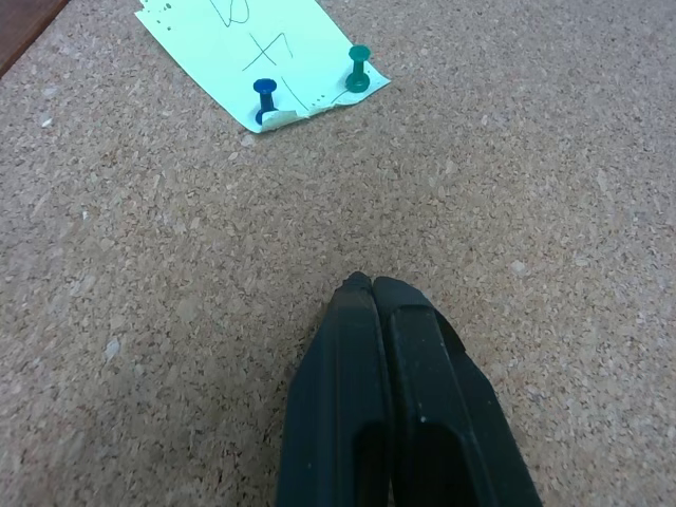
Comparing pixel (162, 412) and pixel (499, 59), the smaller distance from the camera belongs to pixel (162, 412).
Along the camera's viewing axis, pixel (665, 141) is 14.2cm out.
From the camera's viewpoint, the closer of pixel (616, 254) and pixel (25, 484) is pixel (25, 484).
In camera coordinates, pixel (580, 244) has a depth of 11.9cm.
